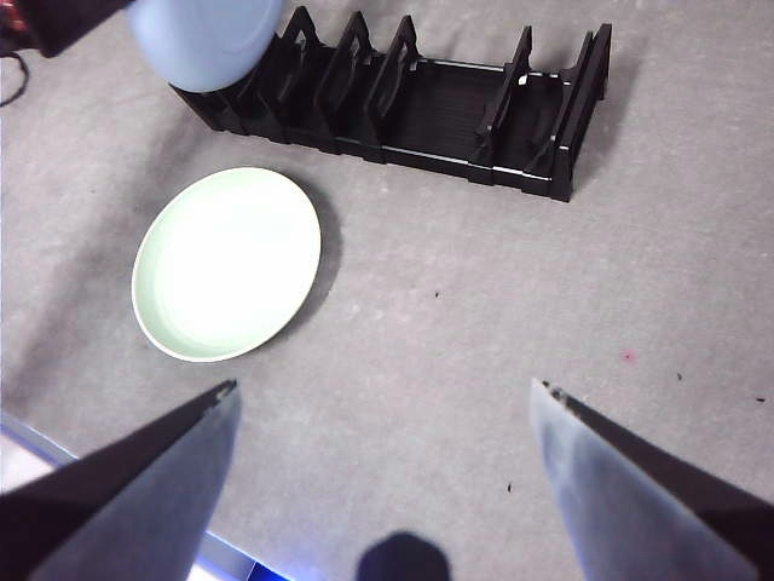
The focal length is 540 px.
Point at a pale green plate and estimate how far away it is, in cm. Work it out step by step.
Position in the image: (226, 260)
Endpoints: (150, 340), (301, 190)
Size in pixels = sqrt((301 - 150)^2 + (340 - 190)^2) = 213 px
Physical size ≈ 20.1 cm
Depth = focal length * physical size / size in pixels = 540 * 20.1 / 213 = 51.0 cm
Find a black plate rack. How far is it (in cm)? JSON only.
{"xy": [506, 126], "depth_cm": 50.4}
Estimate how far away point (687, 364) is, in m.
0.404
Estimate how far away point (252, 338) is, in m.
0.508
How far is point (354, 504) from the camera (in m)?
0.436
